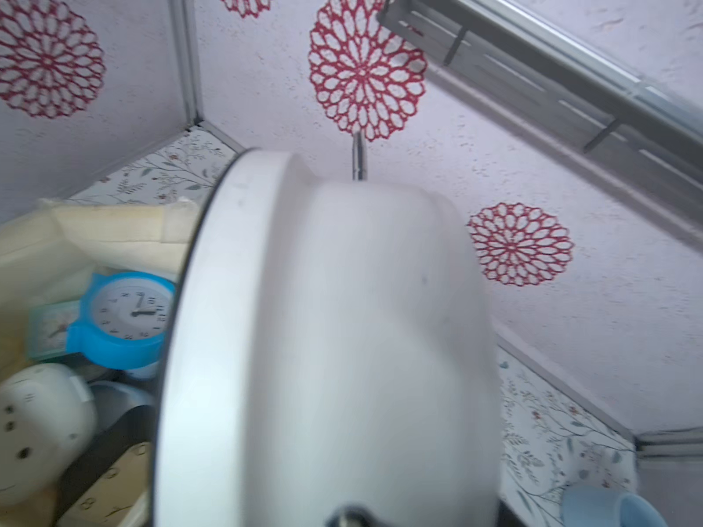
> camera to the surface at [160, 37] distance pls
Roughly 546 millimetres.
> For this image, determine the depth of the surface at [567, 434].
Roughly 575 millimetres.
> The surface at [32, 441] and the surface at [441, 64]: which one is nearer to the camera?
The surface at [32, 441].
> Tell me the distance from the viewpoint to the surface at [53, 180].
Roughly 519 millimetres.
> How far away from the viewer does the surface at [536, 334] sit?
Roughly 626 millimetres.
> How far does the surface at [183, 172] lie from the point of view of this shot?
Roughly 600 millimetres.
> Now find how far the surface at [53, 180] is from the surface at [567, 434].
Roughly 1058 millimetres.
